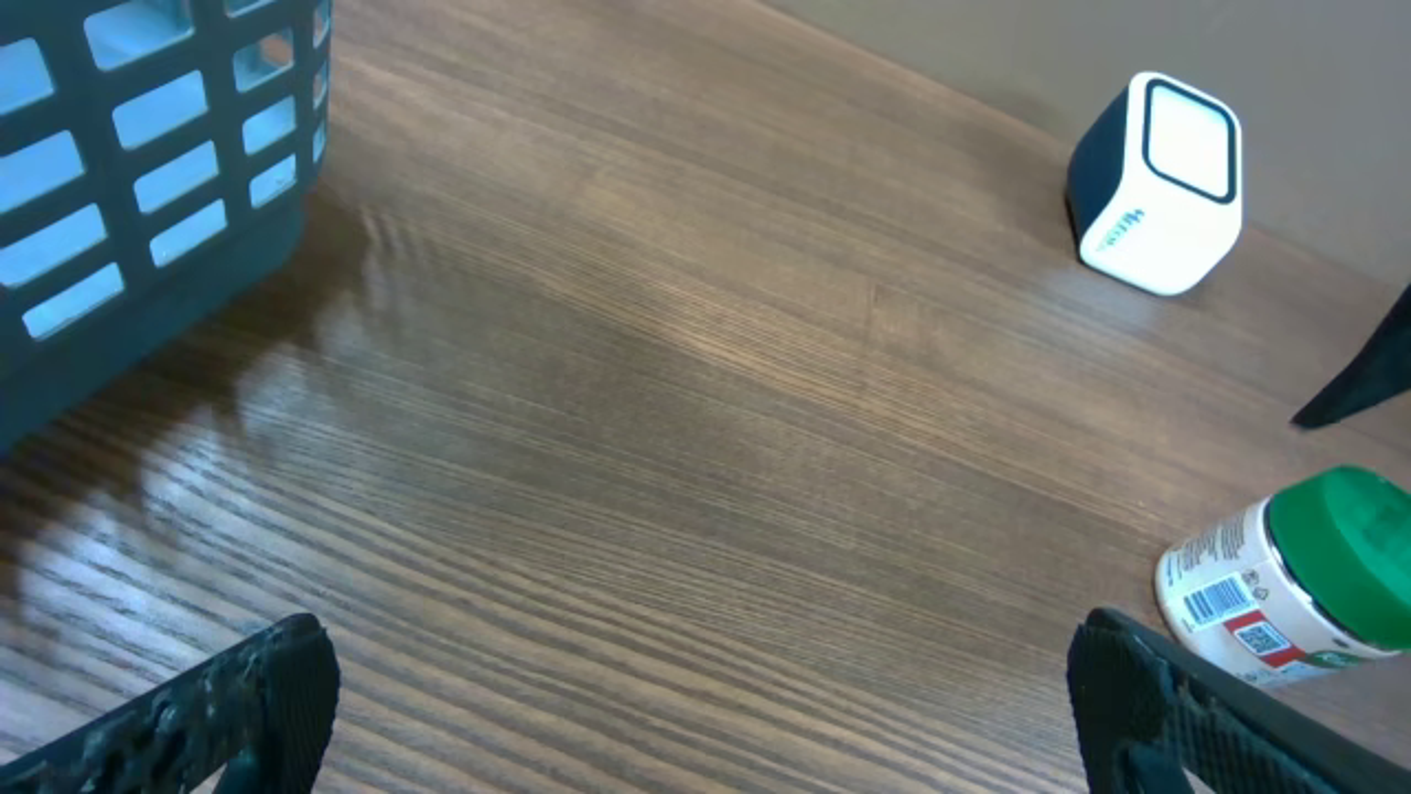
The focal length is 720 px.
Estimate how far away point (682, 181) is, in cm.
39.1
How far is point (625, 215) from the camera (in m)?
0.36
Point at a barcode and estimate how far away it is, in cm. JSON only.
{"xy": [1218, 603], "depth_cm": 29.3}
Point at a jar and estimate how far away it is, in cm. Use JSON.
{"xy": [1282, 587], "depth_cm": 26.9}
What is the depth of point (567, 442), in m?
0.27
